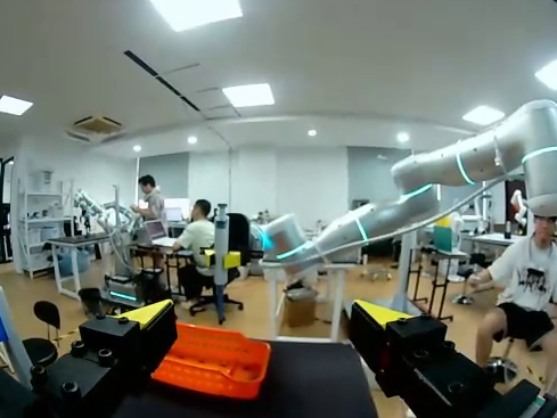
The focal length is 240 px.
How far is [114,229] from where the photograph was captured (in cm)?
237.9

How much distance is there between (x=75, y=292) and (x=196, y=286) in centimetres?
184.4

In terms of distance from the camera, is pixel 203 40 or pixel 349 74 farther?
pixel 349 74

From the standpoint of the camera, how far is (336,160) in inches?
207.16

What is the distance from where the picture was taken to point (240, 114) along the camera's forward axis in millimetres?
3656

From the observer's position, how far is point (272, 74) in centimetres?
247.4

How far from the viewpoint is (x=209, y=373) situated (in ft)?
1.172

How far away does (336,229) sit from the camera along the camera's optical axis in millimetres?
623

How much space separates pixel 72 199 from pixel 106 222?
2573mm

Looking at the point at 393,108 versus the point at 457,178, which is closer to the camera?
the point at 457,178

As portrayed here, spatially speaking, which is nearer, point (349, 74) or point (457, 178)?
point (457, 178)

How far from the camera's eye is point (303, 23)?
1.562 meters

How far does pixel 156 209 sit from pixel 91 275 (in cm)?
202.1

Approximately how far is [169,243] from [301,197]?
343.4 centimetres

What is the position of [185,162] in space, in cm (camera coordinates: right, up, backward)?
(-228.1, 116.4, -557.1)

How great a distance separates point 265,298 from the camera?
9.380 feet

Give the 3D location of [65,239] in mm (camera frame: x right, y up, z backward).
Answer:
(-2758, -386, -2224)
